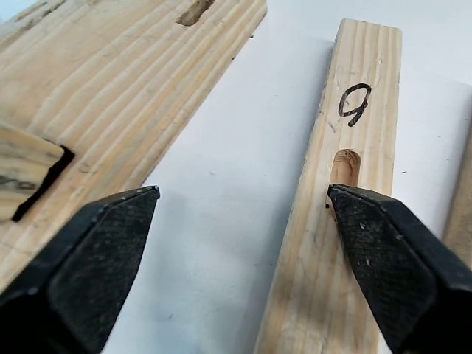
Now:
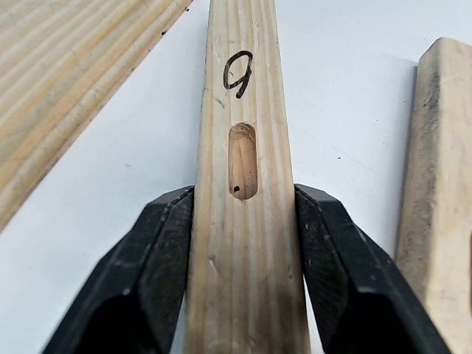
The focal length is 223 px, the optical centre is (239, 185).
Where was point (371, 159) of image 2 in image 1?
[434, 173]
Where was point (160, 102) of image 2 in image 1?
[234, 119]
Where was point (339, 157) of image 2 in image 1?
[404, 171]
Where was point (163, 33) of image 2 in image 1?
[233, 59]
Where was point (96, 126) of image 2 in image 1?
[183, 139]
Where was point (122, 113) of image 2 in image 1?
[203, 129]
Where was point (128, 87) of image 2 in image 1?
[207, 106]
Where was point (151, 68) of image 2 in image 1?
[225, 89]
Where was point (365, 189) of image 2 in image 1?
[429, 200]
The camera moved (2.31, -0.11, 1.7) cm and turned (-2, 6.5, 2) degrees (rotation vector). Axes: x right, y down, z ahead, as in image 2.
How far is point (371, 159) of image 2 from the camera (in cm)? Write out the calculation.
In image 1: (434, 173)
Lens distortion: small
Without the rotation = (434, 173) rotated by (2, -6.5, -2) degrees = (393, 161)
Parallax in x = 393 - 371 = 22 px
Pixels from centre = 393 - 239 = 154 px
Depth = (focal length × move right - pixels from centre × move ahead) / parallax = (223 × 2.31 - 154 × 1.7) / 22 = (515.13 - 261.8) / 22 = 253.33 / 22 = 11.5 cm
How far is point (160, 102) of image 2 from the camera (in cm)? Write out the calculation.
In image 1: (234, 119)
Lens distortion: small
Without the rotation = (234, 119) rotated by (2, -6.5, -2) degrees = (206, 110)
Parallax in x = 206 - 160 = 46 px
Pixels from centre = 206 - 239 = -33 px
Depth = (focal length × move right - pixels from centre × move ahead) / parallax = (223 × 2.31 - (-33) × 1.7) / 46 = (515.13 - (-56.1)) / 46 = 571.23 / 46 = 12.4 cm
